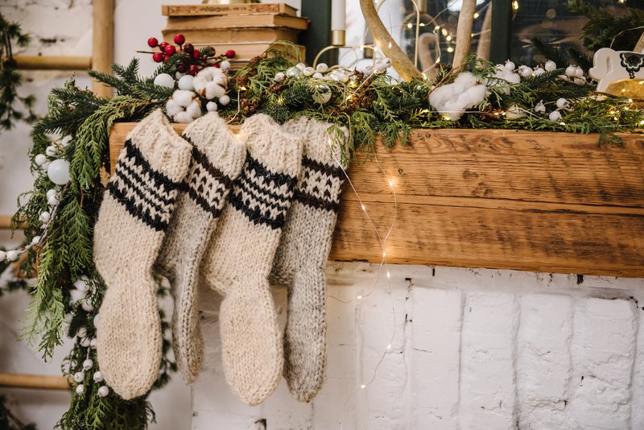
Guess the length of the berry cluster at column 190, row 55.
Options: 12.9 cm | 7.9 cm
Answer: 12.9 cm
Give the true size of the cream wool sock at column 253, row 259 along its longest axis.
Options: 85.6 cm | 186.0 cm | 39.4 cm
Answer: 39.4 cm
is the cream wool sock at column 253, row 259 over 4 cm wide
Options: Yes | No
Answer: Yes
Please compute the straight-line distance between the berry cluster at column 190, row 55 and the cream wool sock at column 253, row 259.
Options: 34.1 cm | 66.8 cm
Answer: 34.1 cm
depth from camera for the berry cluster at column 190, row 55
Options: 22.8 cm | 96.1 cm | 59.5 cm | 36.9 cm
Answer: 96.1 cm
